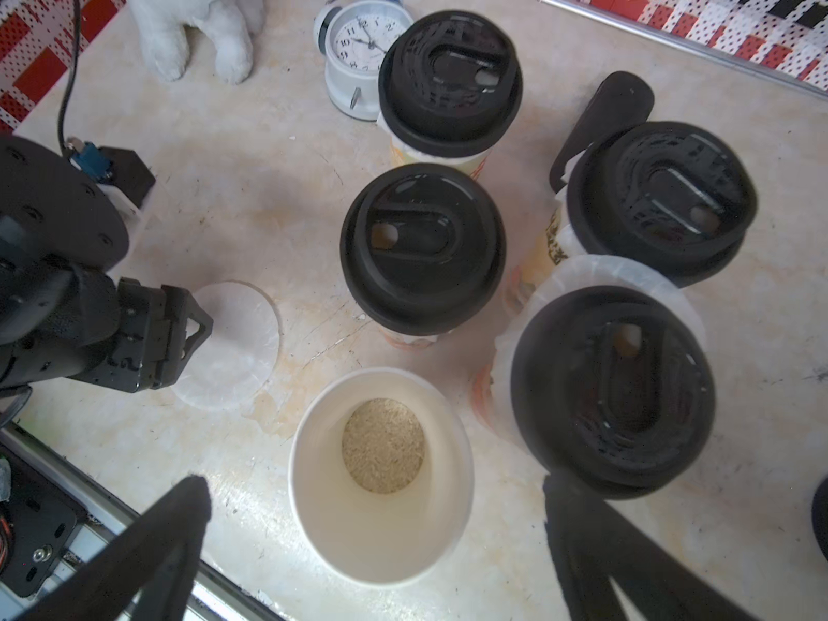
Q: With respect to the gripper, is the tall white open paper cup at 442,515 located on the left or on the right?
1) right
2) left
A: 1
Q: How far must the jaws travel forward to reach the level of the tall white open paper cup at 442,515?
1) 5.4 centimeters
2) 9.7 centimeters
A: 1
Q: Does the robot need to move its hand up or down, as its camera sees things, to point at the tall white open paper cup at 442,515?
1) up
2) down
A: 2
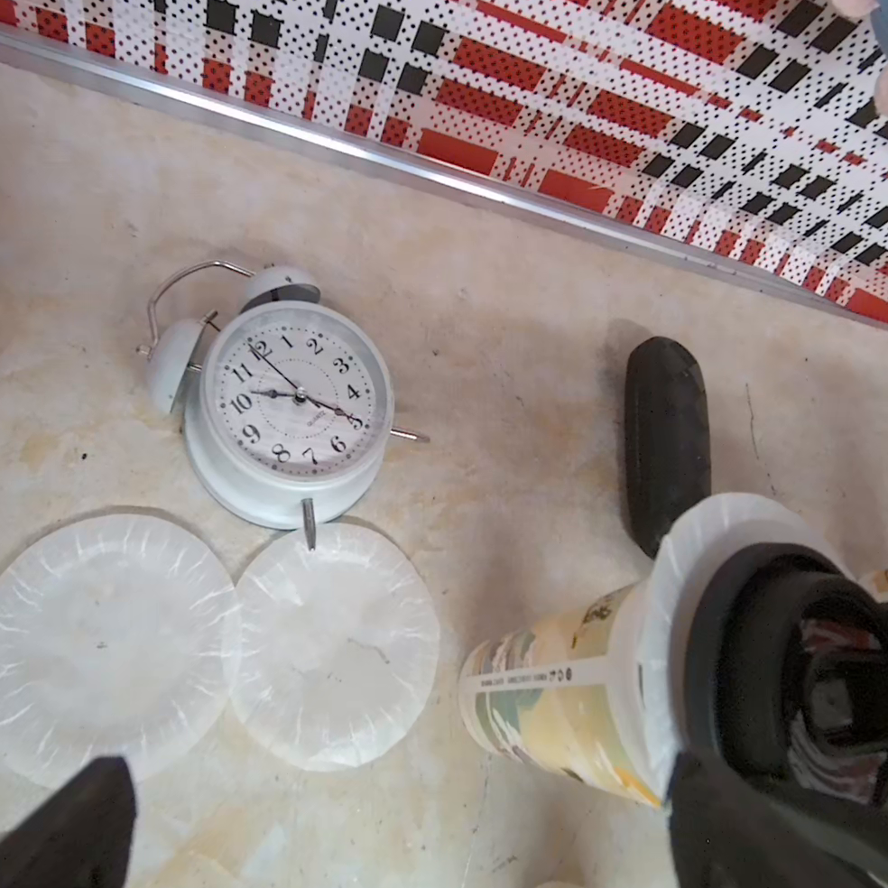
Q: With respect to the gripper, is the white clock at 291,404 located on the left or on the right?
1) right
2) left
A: 2
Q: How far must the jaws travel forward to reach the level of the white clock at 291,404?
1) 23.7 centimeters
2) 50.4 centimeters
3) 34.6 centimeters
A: 1
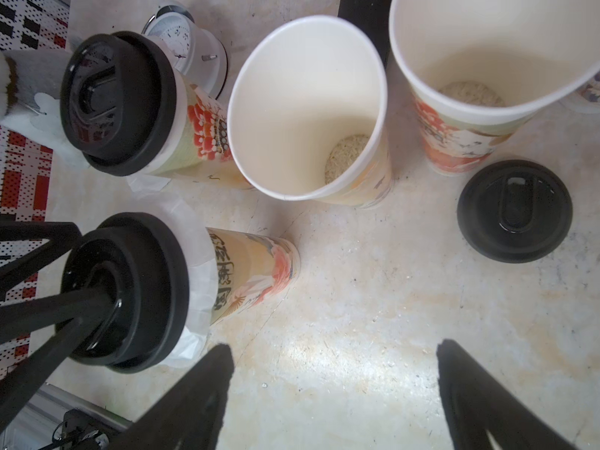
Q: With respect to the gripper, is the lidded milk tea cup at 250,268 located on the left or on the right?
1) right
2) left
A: 2
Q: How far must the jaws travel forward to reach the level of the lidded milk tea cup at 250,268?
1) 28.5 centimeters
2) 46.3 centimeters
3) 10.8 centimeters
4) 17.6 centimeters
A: 3
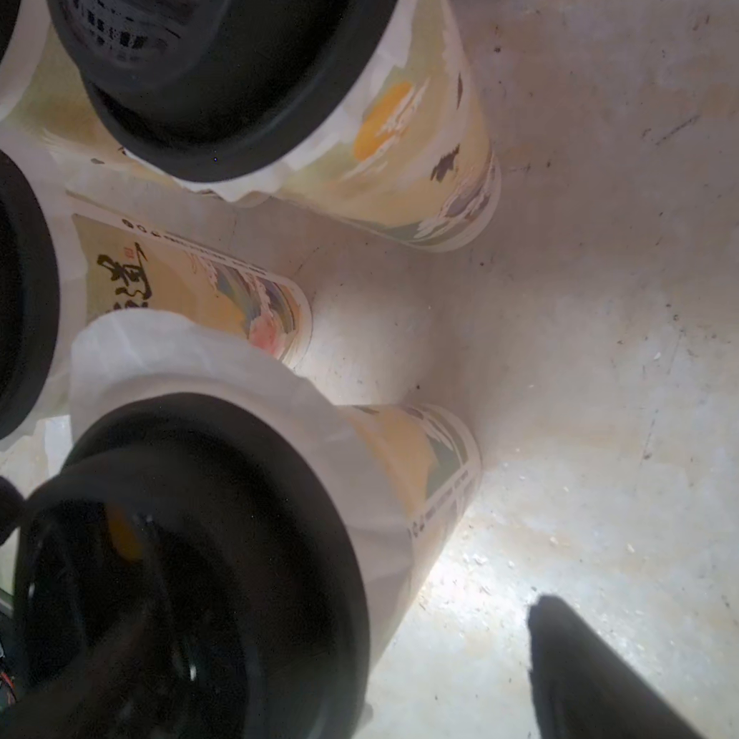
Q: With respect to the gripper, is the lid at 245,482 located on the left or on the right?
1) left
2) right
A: 1
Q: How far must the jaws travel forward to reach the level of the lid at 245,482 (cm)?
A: 1.0 centimeters
